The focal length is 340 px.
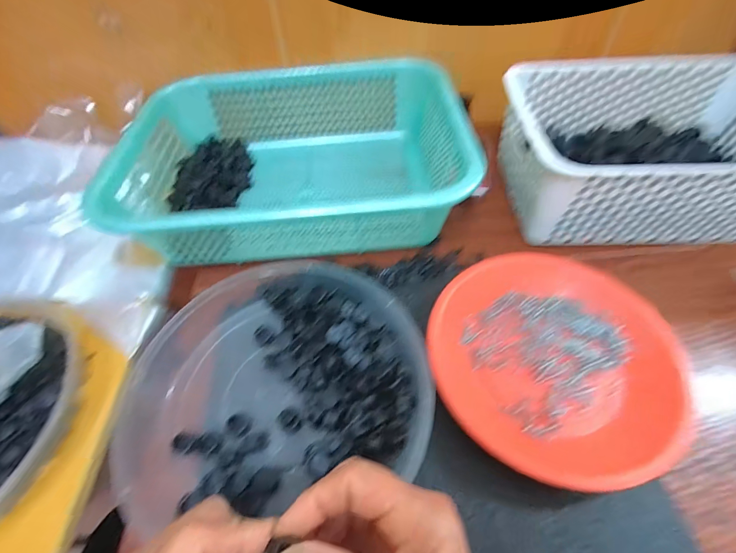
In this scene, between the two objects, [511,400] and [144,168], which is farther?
[144,168]

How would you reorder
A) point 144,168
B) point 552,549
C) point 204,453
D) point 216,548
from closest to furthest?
point 216,548 → point 552,549 → point 204,453 → point 144,168

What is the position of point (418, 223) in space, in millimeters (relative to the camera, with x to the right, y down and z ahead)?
(52, -54, 353)

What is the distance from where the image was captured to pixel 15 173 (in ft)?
1.429

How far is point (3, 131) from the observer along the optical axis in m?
0.564

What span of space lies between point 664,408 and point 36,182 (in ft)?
2.314

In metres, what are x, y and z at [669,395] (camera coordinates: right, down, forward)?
(0.228, 0.090, 0.260)

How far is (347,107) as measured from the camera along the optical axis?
1.686 feet

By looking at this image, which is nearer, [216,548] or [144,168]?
[216,548]

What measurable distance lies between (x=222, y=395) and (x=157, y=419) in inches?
2.02

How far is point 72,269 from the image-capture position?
1.276 ft

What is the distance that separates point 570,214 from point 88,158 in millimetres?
612

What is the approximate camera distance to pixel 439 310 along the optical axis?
0.314m

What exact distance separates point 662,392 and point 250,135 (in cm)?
58.1

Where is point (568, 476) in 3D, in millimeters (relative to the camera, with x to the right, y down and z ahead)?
(138, 138, 237)

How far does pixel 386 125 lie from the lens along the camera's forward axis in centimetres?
53.3

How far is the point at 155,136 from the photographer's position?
0.433m

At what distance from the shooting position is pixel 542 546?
0.228 meters

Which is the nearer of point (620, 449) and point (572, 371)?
point (620, 449)

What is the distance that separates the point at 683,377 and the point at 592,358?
0.193 feet

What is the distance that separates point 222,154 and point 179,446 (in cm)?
39.6

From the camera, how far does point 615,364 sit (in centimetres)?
28.7

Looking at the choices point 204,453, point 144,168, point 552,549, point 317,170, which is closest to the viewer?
point 552,549
